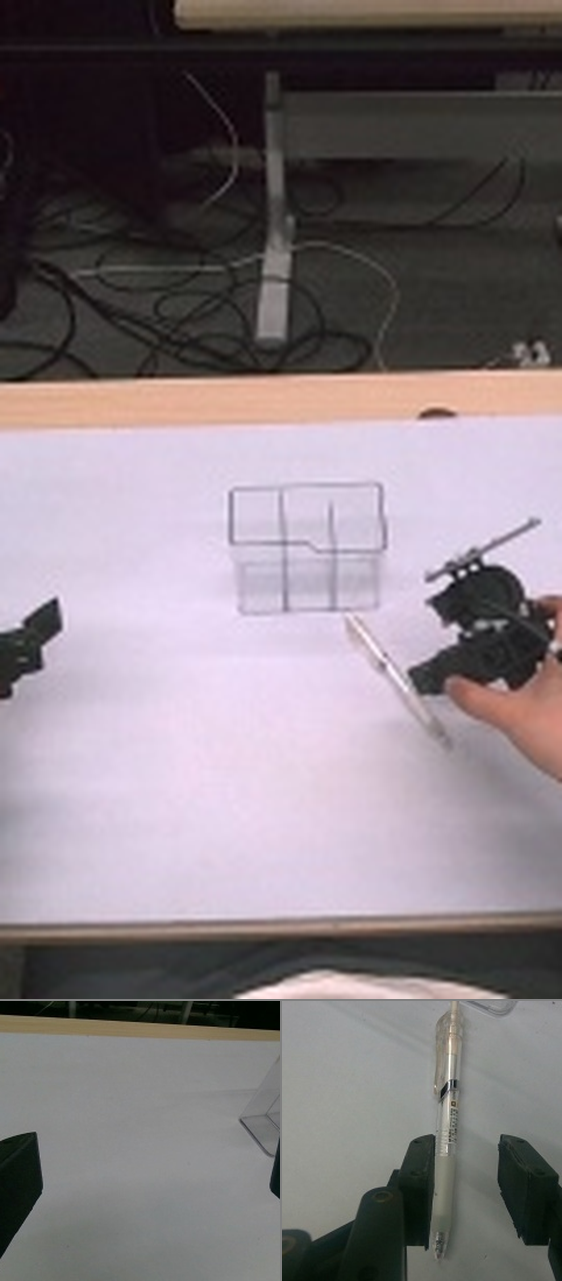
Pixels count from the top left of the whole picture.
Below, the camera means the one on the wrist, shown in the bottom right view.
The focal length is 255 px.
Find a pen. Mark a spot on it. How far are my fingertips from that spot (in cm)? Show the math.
Where the fingertips would meet: pixel (464, 1155), depth ≈ 11.2 cm
Pen: pixel (449, 1118), depth ≈ 14.5 cm
Ahead = object depth − fingertip depth = 14.5 − 11.2 = 3.3 cm
Right of the fingertips ≈ -0.6 cm
Down from the fingertips ≈ -1.9 cm
Distance = √(ahead² + right² + down²) = √(3.3² + (-0.6)² + (-1.9)²) = 3.9 cm
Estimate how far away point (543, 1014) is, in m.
0.148
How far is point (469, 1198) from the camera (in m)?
0.138
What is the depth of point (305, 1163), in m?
0.158
